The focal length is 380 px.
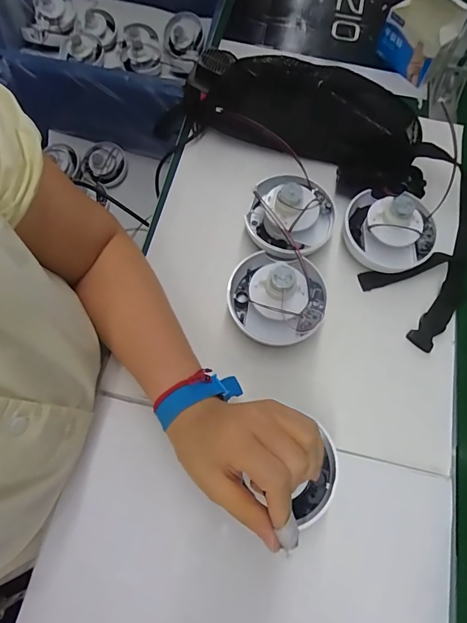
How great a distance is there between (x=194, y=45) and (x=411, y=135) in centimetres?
81.1

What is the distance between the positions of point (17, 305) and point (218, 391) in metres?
0.172

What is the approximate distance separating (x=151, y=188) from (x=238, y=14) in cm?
42.6

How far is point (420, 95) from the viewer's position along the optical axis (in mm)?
596

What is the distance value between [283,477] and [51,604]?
0.300m

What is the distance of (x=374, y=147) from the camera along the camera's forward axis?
50.5 centimetres

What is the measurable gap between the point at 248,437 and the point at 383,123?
442 millimetres

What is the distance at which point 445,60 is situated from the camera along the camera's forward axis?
556 millimetres

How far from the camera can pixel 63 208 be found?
347 millimetres

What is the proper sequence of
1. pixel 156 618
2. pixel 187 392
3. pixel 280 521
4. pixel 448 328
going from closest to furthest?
pixel 280 521 < pixel 187 392 < pixel 156 618 < pixel 448 328

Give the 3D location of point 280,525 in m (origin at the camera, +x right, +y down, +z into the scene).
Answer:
(0.029, 0.131, 0.236)

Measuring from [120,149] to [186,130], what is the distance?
0.483 meters

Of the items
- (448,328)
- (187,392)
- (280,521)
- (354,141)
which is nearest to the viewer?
(280,521)

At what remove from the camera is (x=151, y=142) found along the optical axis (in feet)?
2.897

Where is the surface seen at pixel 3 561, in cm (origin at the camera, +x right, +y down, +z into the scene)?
(-16.4, 17.7, 27.4)

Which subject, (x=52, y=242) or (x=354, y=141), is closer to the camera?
(x=52, y=242)

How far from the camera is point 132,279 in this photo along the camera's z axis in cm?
38.4

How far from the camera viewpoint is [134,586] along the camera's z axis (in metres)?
0.386

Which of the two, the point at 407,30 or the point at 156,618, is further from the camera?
the point at 407,30

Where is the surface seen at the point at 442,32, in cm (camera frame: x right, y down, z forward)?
(28.6, -38.3, 52.8)

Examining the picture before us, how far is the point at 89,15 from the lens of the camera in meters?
1.040

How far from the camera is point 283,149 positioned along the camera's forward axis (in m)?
0.518

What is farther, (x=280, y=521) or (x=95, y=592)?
(x=95, y=592)
